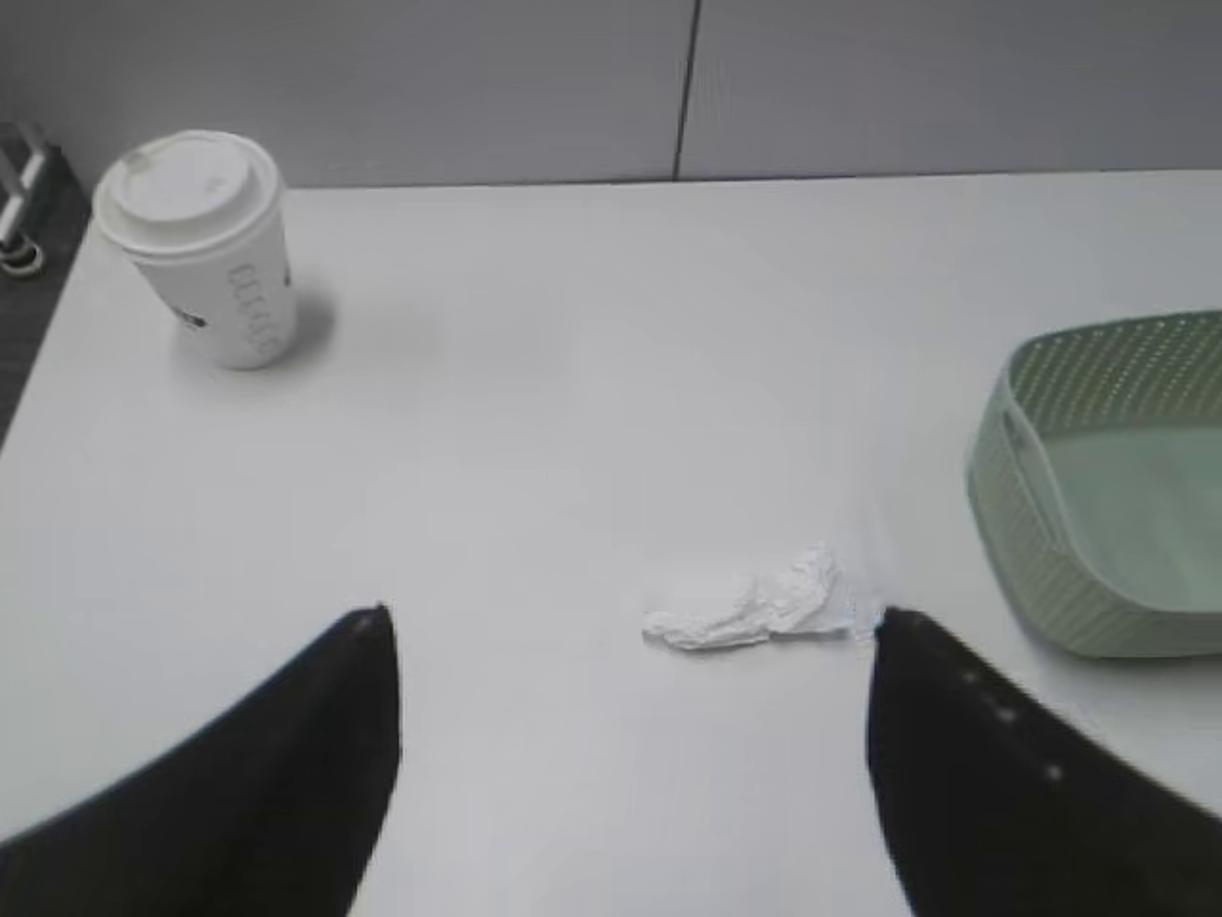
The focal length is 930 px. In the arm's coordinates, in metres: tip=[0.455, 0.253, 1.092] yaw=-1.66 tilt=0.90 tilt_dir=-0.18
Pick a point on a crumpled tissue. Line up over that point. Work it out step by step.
Crumpled tissue: pixel (755, 602)
Where the gripper would land: (522, 905)
Gap right in the image ≈ 0.104 m
Gap up in the image ≈ 0.134 m
Image right, in the arm's axes = (cos(yaw), sin(yaw)) = (cos(-1.66), sin(-1.66)) = (-0.089, -0.996)
Image up, in the arm's axes = (-sin(yaw), cos(yaw)) = (0.996, -0.089)
Move = gap right · image right + gap up · image up = 0.104 · (-0.089, -0.996) + 0.134 · (0.996, -0.089) = (0.124, -0.116) m
Target = tip + move = (0.455, 0.253) + (0.124, -0.116) = (0.579, 0.137) m
Distance to move = √(0.124² + (-0.116)²) = 0.170 m
Lined up before the move (within 0.02 m)? 0.170 ≥ 0.02, so no
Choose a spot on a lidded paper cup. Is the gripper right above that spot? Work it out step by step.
Lidded paper cup: pixel (205, 245)
Where the gripper would land: (522, 905)
Gap right in the image ≈ -0.172 m
Gap up in the image ≈ 0.269 m
Image right, in the arm's axes = (cos(yaw), sin(yaw)) = (cos(-1.66), sin(-1.66)) = (-0.089, -0.996)
Image up, in the arm's axes = (-sin(yaw), cos(yaw)) = (0.996, -0.089)
Move = gap right · image right + gap up · image up = -0.172 · (-0.089, -0.996) + 0.269 · (0.996, -0.089) = (0.283, 0.147) m
Target = tip + move = (0.455, 0.253) + (0.283, 0.147) = (0.738, 0.400) m
Distance to move = √(0.283² + 0.147²) = 0.319 m
Lined up (within 0.02 m)? 0.319 ≥ 0.02, so no
